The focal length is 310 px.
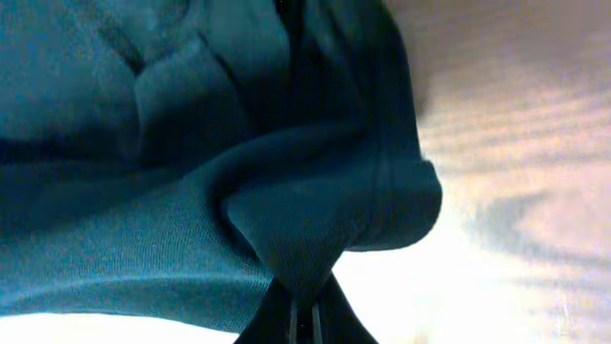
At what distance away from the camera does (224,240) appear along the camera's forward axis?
14.2 cm

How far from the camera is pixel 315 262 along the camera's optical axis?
0.286 feet

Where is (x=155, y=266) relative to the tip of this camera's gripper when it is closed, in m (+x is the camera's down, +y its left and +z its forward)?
(0.013, 0.073, 0.059)

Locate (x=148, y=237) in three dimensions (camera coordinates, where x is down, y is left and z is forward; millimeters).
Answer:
(33, 76, 152)

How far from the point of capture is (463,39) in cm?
14.7

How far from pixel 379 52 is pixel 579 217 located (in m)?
0.137

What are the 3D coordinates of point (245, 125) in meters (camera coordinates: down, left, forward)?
(-0.025, 0.032, 0.173)

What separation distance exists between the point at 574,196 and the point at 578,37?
78 mm

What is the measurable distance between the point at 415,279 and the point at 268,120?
5.23 inches

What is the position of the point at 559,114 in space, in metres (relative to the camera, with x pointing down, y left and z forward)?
(-0.027, -0.125, 0.149)

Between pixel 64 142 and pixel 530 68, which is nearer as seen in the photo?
pixel 530 68

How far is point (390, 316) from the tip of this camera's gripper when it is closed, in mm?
141

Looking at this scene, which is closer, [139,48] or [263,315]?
[263,315]

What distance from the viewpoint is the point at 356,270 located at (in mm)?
200

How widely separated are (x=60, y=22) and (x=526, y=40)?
0.800 feet

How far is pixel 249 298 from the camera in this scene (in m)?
0.157

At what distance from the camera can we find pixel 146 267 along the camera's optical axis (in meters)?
0.155

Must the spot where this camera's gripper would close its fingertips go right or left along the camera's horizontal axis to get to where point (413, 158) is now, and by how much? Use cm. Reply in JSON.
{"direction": "right", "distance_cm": 5.7}

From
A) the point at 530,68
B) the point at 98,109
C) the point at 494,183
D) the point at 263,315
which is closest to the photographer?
the point at 263,315

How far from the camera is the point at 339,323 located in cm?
6.1

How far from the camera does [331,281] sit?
8.0 cm

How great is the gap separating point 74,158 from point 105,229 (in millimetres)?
67

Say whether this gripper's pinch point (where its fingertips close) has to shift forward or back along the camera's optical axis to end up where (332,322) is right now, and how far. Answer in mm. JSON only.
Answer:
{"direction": "back", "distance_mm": 33}

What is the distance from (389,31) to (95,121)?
17.8cm

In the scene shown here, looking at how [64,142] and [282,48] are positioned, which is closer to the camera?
[282,48]

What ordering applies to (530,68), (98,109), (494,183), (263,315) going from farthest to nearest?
(98,109)
(494,183)
(530,68)
(263,315)

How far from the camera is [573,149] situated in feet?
0.500
